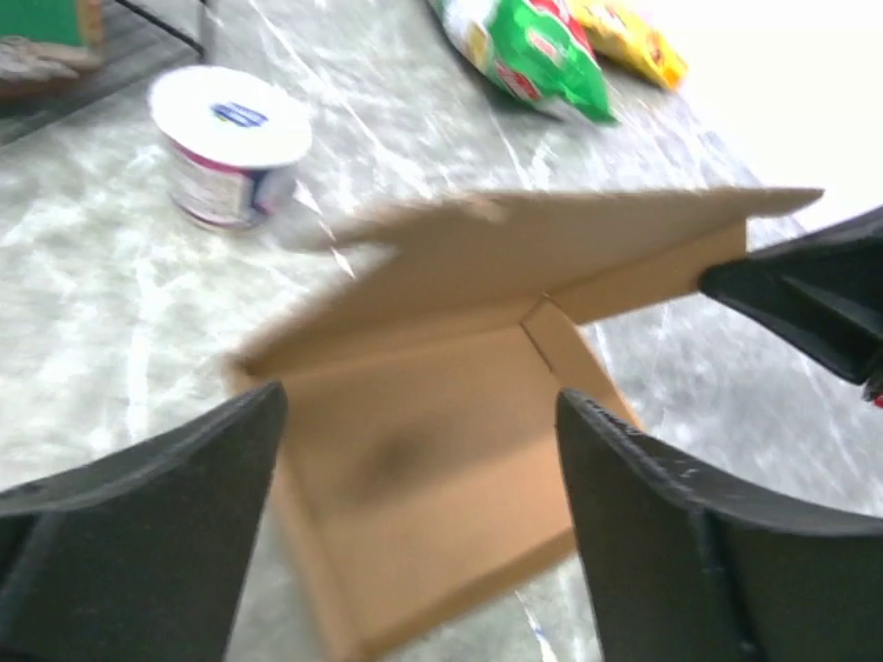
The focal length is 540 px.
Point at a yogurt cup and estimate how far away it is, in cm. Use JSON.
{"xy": [237, 134], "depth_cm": 26.8}
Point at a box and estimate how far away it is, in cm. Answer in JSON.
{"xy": [421, 502], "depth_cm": 26.6}
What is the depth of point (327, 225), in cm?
34.6
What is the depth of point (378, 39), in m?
0.498
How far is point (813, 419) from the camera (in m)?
0.435
